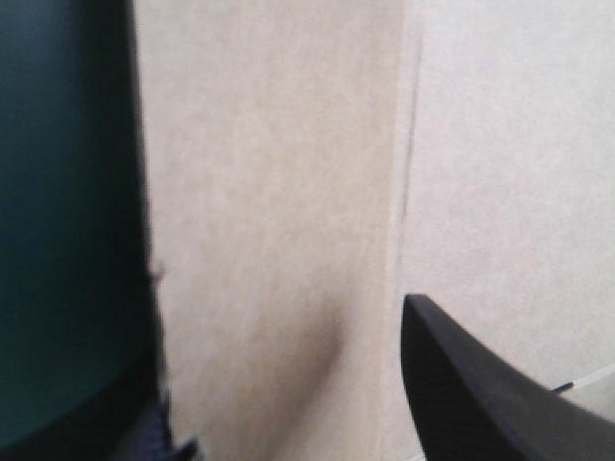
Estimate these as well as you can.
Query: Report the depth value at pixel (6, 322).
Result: 0.119 metres
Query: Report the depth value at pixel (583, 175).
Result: 0.211 metres
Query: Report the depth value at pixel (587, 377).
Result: 0.260 metres
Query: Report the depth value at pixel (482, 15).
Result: 0.161 metres
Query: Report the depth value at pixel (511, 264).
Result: 0.206 metres
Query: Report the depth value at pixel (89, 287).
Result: 0.125 metres
